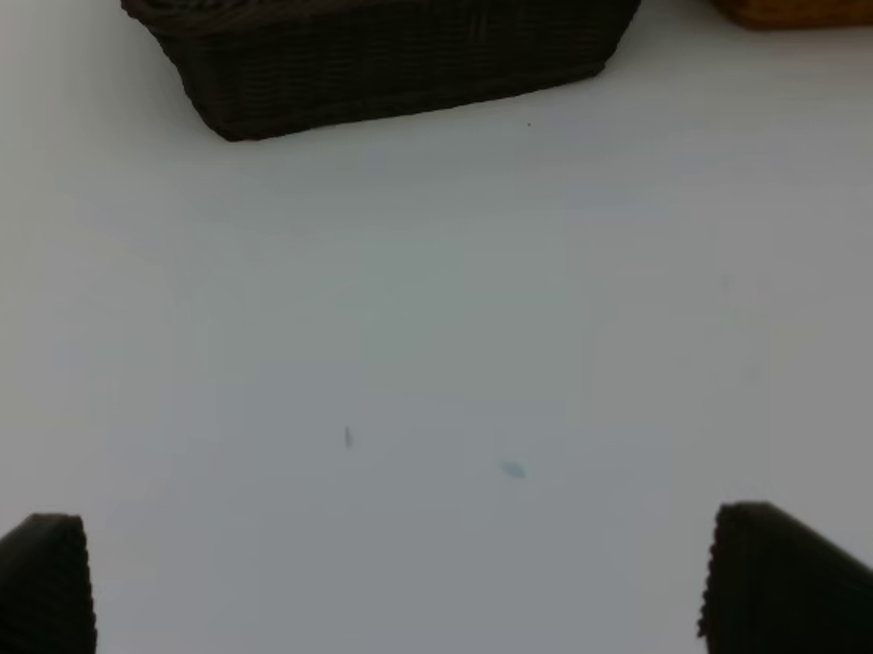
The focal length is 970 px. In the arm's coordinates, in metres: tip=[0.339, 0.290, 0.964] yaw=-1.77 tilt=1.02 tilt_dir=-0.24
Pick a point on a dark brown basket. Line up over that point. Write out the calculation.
Dark brown basket: pixel (394, 50)
Spot straight below the gripper: below the image
Gap right in the image: about 0.023 m
Gap up in the image: about 0.340 m
Image right, in the arm's axes = (cos(yaw), sin(yaw)) = (cos(-1.77), sin(-1.77)) = (-0.198, -0.980)
Image up, in the arm's axes = (-sin(yaw), cos(yaw)) = (0.980, -0.198)
Move = gap right * image right + gap up * image up = 0.023 * (-0.198, -0.980) + 0.340 * (0.980, -0.198) = (0.329, -0.090) m
Target = tip + move = (0.339, 0.290) + (0.329, -0.090) = (0.668, 0.200) m
Distance to move = sqrt(0.329^2 + (-0.090)^2) = 0.341 m
Lined up already (within 0.02 m)? 0.341 >= 0.02, so no
